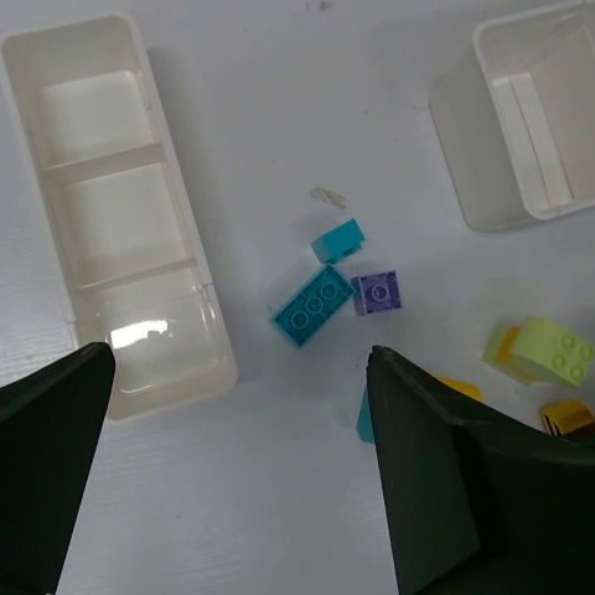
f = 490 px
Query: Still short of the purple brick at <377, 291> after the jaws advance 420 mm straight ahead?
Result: Nope.
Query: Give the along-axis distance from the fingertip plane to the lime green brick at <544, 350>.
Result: 109 mm.
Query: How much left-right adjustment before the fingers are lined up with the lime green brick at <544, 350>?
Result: Right 211 mm.
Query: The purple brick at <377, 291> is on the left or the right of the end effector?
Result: Right.
